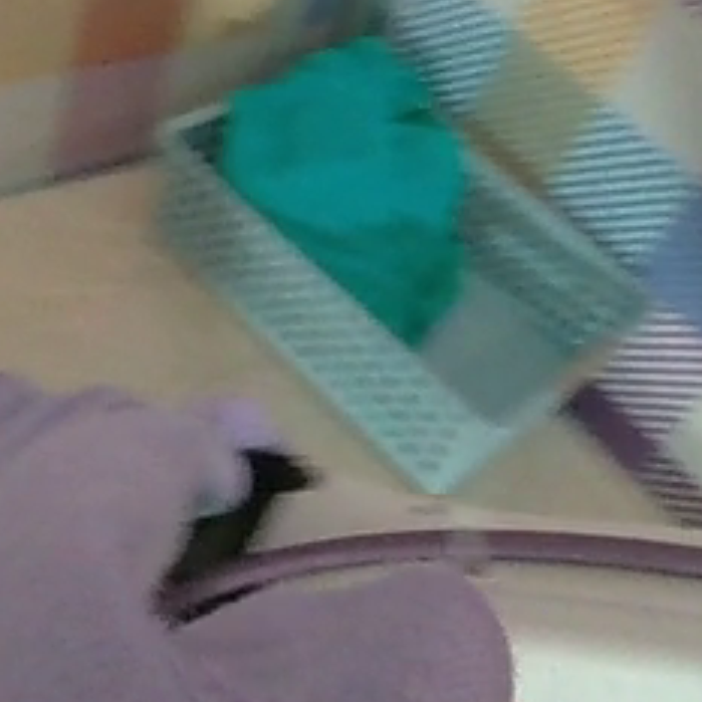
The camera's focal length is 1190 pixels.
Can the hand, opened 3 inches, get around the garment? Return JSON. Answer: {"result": false}
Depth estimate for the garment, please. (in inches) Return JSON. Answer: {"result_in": 29.6}
